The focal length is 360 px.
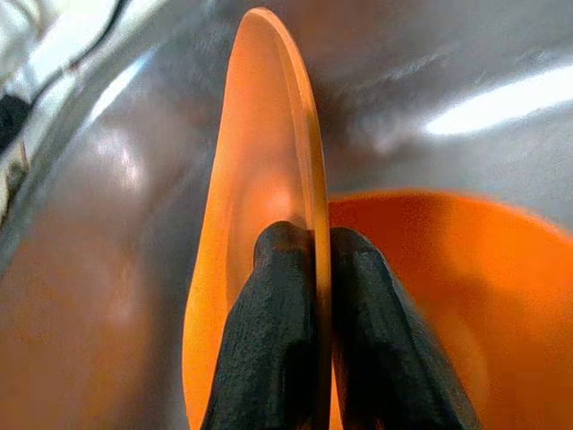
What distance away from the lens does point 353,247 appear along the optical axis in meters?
0.074

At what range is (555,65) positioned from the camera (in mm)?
226

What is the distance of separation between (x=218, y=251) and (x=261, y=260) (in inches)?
5.98

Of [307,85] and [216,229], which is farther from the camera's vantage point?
[216,229]

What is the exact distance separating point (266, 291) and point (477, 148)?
23.3 centimetres

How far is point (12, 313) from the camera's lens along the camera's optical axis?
0.703 ft

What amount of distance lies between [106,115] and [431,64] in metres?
0.237

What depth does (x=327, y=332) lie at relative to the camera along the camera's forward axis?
6.7cm

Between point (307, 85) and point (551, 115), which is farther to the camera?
point (551, 115)

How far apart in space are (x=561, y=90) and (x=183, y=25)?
24.6 cm

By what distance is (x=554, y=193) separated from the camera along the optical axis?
0.205m

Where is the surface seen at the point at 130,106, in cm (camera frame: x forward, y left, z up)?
(26.3, 11.7, 7.7)

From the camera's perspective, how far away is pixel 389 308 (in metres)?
0.062

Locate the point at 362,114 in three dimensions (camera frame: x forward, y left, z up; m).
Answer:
(0.275, -0.058, 0.074)

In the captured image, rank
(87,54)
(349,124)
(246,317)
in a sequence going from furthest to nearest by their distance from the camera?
(87,54), (349,124), (246,317)

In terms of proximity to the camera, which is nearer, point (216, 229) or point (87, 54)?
point (216, 229)

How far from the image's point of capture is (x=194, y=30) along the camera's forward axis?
231mm

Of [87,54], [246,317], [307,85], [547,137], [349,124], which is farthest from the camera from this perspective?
[87,54]

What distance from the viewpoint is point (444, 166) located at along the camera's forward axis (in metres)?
0.254

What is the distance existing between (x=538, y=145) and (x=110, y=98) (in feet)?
0.968

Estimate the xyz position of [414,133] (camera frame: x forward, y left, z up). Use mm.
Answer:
(269, -97, 58)

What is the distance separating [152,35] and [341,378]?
246 mm

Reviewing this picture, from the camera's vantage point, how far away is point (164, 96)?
0.262 m
